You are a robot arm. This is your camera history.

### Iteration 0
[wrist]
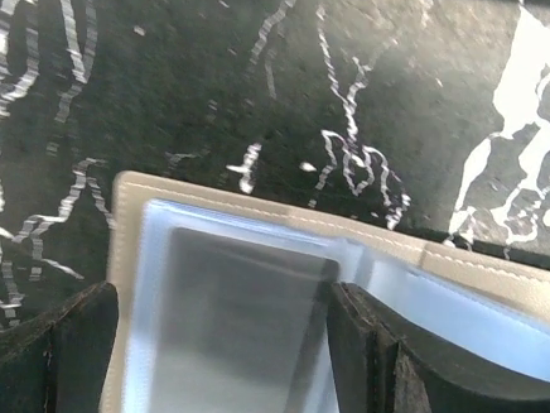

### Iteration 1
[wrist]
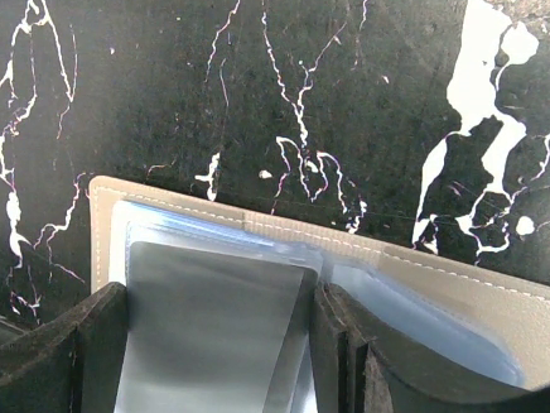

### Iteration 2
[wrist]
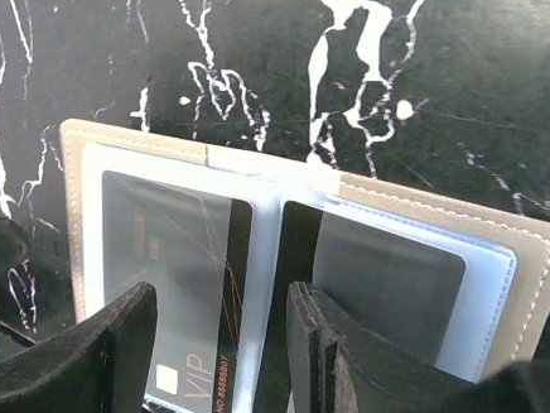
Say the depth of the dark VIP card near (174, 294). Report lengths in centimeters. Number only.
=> 16.8
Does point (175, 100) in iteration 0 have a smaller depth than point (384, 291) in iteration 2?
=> no
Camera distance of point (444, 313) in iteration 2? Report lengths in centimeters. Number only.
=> 12.8
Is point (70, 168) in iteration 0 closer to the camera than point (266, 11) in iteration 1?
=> no
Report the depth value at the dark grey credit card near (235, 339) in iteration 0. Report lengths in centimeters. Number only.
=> 16.6
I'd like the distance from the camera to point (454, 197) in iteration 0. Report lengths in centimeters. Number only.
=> 15.1
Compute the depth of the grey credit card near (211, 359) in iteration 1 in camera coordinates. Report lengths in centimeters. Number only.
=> 14.9
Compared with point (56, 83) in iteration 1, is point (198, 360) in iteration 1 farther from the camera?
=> no
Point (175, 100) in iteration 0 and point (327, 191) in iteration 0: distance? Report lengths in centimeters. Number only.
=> 5.6
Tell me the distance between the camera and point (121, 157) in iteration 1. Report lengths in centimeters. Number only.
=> 17.5
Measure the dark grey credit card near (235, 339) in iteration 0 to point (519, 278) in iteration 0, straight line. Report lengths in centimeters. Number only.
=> 9.1
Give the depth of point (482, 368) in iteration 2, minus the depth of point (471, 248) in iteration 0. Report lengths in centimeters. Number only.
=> -2.6
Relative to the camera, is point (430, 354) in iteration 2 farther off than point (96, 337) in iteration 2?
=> yes
